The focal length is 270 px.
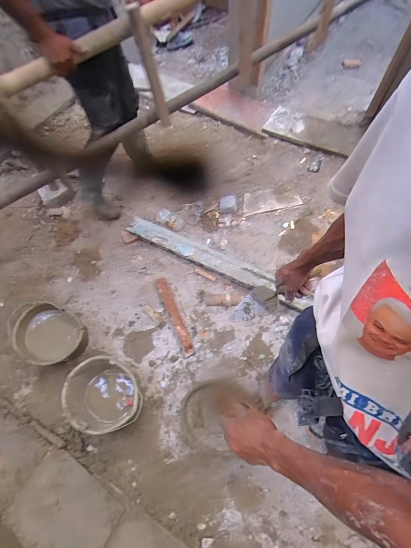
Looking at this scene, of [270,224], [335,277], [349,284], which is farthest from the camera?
[270,224]

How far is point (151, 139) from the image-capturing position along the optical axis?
6.784ft

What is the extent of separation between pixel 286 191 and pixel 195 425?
1.525 m

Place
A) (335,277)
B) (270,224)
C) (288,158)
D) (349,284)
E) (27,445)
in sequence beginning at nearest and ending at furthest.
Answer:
(349,284) < (335,277) < (27,445) < (270,224) < (288,158)

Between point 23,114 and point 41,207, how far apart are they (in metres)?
1.000

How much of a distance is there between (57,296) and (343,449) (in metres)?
1.579

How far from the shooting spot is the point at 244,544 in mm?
1077

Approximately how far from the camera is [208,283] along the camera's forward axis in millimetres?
1543

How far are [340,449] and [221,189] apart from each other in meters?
1.811

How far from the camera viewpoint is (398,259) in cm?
23.6

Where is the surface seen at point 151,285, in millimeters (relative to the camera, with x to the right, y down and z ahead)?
(-308, 65, 1567)

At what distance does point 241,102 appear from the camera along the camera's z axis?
2.175 metres

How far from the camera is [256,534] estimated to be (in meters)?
1.094

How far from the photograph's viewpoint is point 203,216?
1800mm

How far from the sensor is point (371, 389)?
1.000 feet

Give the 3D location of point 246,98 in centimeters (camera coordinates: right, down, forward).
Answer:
(32.8, -141.2, 221.5)

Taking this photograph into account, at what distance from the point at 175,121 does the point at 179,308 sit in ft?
5.398

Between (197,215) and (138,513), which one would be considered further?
(197,215)

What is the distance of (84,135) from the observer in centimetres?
213.7

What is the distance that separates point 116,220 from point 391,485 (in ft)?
5.868

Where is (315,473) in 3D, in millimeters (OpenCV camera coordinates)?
(144, 261, 359)

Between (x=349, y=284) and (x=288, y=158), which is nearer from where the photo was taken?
(x=349, y=284)

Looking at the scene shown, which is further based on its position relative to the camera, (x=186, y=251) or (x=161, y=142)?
(x=161, y=142)
